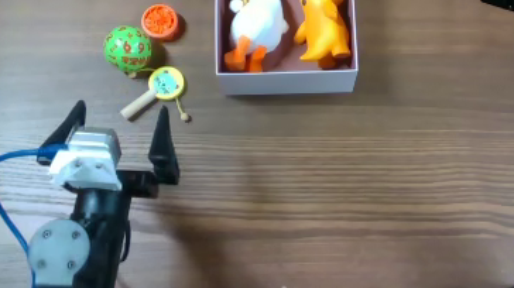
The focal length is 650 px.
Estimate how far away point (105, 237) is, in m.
0.670
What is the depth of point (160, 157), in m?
0.686
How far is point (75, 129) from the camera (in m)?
0.747
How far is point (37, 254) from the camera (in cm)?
58.4
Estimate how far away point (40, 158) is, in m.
0.694
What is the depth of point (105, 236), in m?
0.666
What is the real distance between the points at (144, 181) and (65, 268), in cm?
13.0
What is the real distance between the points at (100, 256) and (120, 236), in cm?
5.9
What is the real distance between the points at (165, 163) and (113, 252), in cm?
10.5
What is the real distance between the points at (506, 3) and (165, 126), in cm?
39.2
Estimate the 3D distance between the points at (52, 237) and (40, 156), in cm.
13.0
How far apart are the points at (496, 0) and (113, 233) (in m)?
0.454
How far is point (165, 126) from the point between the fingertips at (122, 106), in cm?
5.7
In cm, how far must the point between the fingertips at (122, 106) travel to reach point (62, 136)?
7.4
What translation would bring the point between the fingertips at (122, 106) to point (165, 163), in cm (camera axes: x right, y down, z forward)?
6.2, 5.9, -5.6
